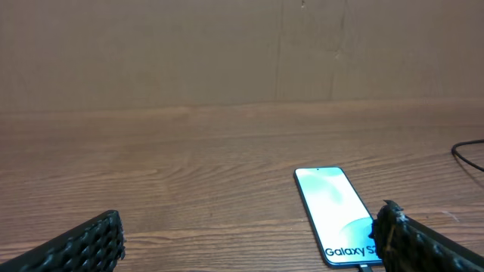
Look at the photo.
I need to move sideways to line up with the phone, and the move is 4.7 in right.
